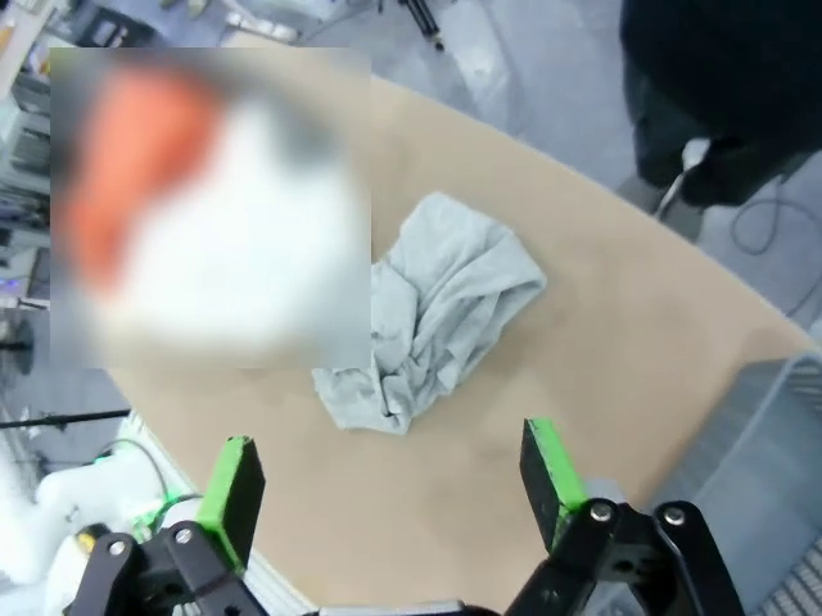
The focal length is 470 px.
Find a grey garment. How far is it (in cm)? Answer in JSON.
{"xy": [457, 275], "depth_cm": 42.4}
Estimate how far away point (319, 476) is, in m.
0.521
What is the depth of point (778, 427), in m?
0.347
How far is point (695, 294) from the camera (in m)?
0.388
